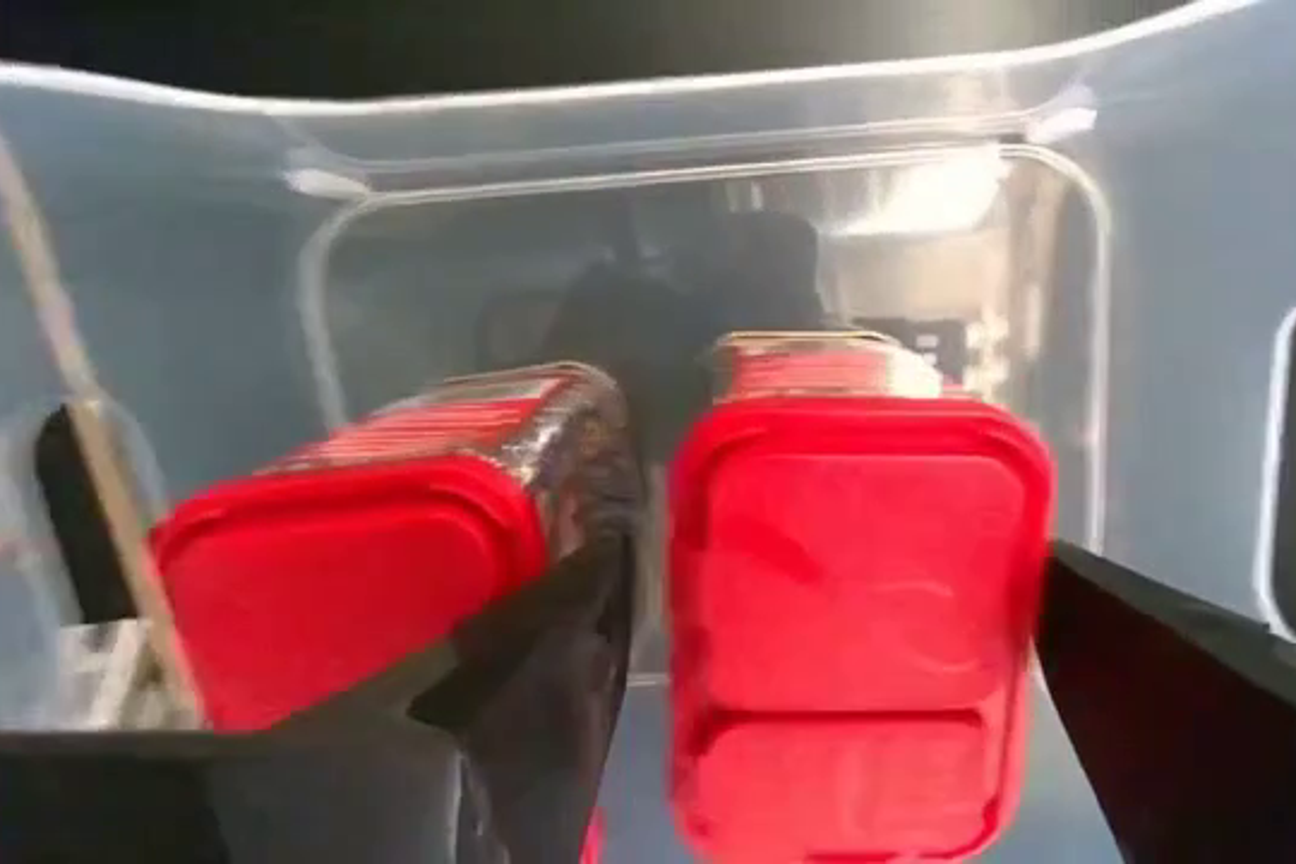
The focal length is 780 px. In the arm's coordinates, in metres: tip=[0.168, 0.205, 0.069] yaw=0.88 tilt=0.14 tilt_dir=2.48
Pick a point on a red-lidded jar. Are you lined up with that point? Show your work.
Red-lidded jar: at (860, 610)
Where the gripper would land: (837, 568)
Offset right in the image ≈ 0.001 m
Offset up in the image ≈ 0.001 m
Image right, in the arm's axes = (cos(yaw), sin(yaw)) = (cos(0.88), sin(0.88)) = (0.637, 0.771)
Image up, in the arm's axes = (-sin(yaw), cos(yaw)) = (-0.771, 0.637)
Move = offset right × image right + offset up × image up = 0.001 × (0.637, 0.771) + 0.001 × (-0.771, 0.637) = (0.000, 0.001) m
Goal = tip + move = (0.168, 0.205) + (0.000, 0.001) = (0.168, 0.206) m
Distance to move = √(0.000² + 0.001²) = 0.001 m
Lined up (within 0.02 m)? 0.001 < 0.02, so yes
